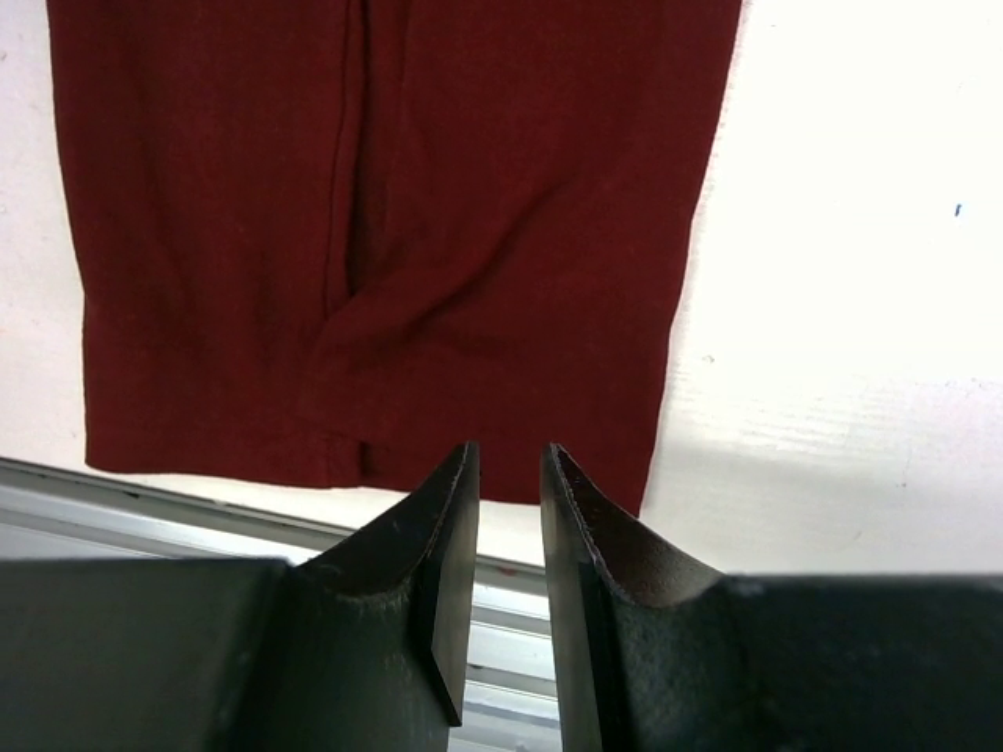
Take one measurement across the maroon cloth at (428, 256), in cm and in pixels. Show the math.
Real span ≈ 22.4 cm
Edge pixels: (79, 256), (685, 256)
Span in the image = 685 - 79 = 606 px
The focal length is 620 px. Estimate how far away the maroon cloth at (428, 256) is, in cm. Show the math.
Depth = focal length × real span / span in the image = 620 × 22.4 / 606 = 22.9 cm
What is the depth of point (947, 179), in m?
0.206
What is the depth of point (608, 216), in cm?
21.1
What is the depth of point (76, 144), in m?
0.221
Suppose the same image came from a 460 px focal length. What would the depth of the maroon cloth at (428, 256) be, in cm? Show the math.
Depth = focal length × real span / span in the image = 460 × 22.4 / 606 = 17.0 cm
